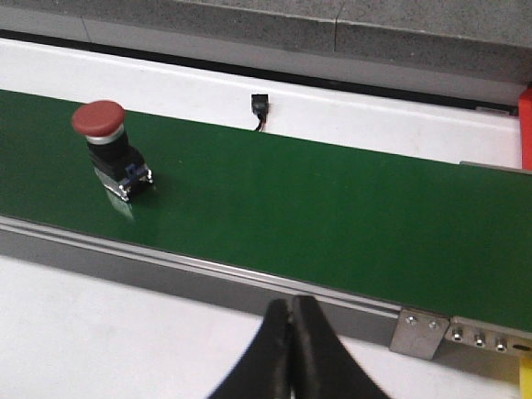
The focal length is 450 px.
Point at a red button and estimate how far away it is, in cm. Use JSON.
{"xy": [98, 118], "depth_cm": 33.8}
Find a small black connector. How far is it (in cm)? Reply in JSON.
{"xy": [260, 101], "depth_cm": 55.1}
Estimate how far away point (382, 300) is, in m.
0.32
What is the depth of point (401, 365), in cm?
35.8
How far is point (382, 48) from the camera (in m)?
0.51
